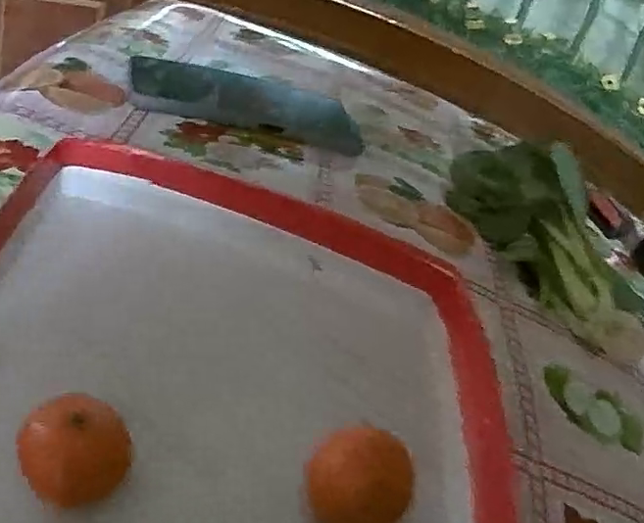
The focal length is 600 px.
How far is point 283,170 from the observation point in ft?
1.207

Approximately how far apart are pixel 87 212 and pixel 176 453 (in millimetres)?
131

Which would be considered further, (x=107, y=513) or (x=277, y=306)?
(x=277, y=306)

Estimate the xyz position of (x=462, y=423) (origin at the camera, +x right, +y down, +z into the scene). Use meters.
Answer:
(0.060, 0.063, 0.241)

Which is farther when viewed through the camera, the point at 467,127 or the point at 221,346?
the point at 467,127

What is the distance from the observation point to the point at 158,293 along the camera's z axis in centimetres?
23.6

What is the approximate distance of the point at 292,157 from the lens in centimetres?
38.8

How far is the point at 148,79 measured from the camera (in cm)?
38.6

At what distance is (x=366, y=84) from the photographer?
563mm

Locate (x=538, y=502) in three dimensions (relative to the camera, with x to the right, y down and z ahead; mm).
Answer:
(102, 96, 243)

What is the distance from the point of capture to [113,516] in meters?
0.154

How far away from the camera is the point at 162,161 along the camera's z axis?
268mm

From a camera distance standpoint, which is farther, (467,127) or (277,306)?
(467,127)

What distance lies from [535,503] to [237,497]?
0.142 meters

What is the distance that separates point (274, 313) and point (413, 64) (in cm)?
108.4

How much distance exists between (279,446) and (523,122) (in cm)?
124.0

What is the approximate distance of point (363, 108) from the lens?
51.2 cm
